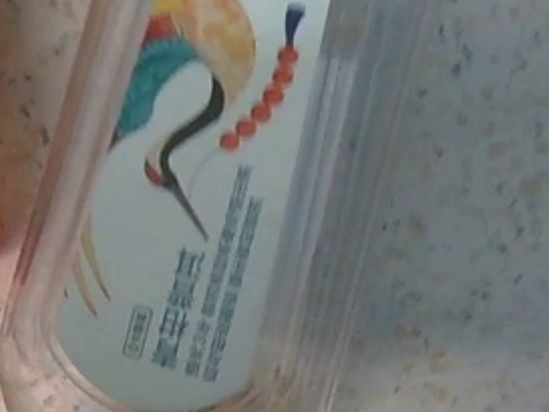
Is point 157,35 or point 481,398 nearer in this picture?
point 157,35

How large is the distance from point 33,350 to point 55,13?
0.102 m

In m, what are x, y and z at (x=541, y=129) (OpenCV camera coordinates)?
(0.055, -0.015, 0.176)

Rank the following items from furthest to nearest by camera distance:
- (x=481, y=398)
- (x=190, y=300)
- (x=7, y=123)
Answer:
(x=7, y=123)
(x=481, y=398)
(x=190, y=300)

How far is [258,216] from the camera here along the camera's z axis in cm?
11.9

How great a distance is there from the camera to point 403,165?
177 mm

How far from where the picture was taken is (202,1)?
125mm

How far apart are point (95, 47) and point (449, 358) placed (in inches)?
3.81

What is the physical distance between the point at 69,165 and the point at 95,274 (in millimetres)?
18

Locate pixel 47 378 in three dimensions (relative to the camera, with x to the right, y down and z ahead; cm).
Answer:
(-3.6, 2.7, 12.0)

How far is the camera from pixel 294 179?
4.71 inches

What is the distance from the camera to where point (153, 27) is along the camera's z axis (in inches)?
4.91

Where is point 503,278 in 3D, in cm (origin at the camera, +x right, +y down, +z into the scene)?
(4.7, 1.5, 17.1)

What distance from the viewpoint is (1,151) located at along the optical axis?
18.7cm

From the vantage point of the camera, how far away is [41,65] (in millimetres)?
190

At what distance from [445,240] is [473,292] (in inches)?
0.49

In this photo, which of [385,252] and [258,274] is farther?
[385,252]

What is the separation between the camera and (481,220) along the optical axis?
17.4 centimetres

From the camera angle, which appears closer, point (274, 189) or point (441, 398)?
point (274, 189)

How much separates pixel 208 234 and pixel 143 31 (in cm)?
3.4

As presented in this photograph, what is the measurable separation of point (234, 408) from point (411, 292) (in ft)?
0.213

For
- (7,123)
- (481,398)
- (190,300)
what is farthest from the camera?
(7,123)

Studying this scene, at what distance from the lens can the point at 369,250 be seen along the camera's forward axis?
0.573ft
